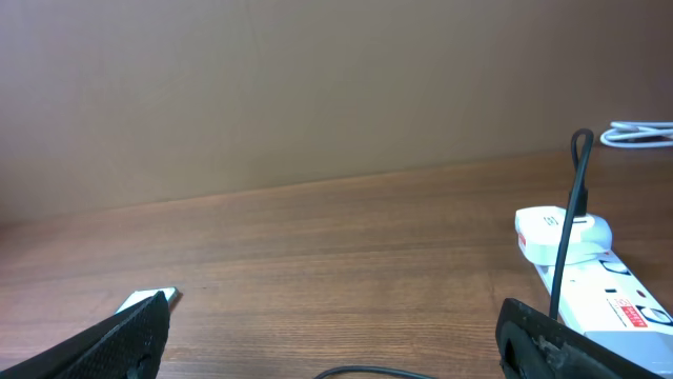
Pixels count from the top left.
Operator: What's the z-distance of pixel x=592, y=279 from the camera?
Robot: Around 28.5 centimetres.
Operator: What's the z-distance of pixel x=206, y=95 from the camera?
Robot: Around 62.0 centimetres.
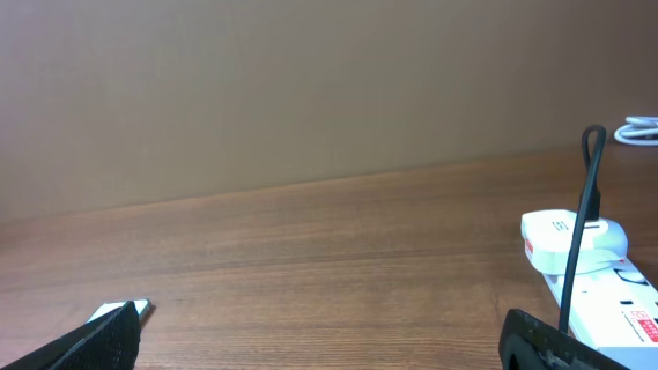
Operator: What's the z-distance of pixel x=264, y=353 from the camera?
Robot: Around 33.0 centimetres.
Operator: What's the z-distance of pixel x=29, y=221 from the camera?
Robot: Around 77.4 centimetres.
